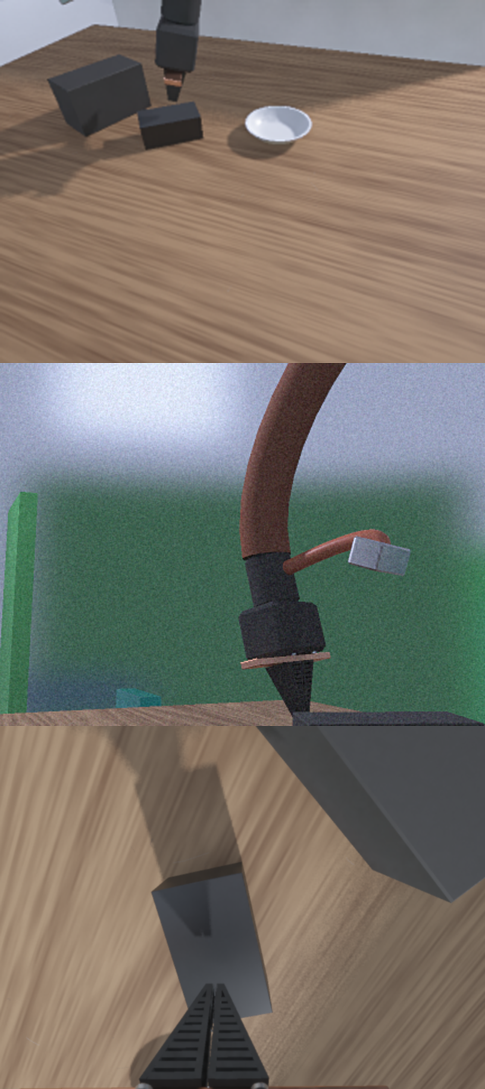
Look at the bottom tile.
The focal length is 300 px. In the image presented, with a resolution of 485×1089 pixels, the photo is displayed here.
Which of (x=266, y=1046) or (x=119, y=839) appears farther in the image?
(x=266, y=1046)

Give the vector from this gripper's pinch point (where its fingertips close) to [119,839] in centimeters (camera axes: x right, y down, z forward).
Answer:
(-6.0, -8.1, 3.3)

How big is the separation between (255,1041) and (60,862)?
17.7 cm

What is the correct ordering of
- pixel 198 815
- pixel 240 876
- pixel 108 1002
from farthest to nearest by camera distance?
pixel 108 1002, pixel 198 815, pixel 240 876

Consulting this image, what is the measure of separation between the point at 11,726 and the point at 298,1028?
25.2 centimetres

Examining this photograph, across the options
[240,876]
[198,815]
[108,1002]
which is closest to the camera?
[240,876]

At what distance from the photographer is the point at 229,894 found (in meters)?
0.148

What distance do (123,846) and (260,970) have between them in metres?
0.108

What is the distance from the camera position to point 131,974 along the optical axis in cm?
20.2

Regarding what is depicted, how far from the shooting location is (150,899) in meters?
0.186

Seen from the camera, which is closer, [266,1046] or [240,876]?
[240,876]

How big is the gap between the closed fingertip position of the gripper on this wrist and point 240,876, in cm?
5.7

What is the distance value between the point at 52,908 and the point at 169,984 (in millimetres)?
88

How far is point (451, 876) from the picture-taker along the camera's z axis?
108mm

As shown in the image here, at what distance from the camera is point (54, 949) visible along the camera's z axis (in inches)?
7.74

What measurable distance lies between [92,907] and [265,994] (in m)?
0.120

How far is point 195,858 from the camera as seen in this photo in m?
0.179

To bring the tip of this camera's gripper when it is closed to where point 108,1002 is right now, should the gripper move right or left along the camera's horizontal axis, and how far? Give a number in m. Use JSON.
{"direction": "left", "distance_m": 0.081}

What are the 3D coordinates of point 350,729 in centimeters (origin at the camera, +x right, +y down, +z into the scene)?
(3.4, -5.6, 9.4)

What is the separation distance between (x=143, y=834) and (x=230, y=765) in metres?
0.063

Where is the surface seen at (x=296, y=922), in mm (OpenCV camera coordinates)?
(35, 9, 191)

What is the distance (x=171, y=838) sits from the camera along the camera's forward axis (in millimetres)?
175

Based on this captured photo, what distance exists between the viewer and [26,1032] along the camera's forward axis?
0.216 m

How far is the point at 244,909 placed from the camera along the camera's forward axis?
150 millimetres

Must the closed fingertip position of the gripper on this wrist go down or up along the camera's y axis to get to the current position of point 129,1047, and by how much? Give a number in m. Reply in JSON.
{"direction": "down", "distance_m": 0.062}

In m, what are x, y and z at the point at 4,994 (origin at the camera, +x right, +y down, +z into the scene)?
(-0.165, 0.061, 0.207)
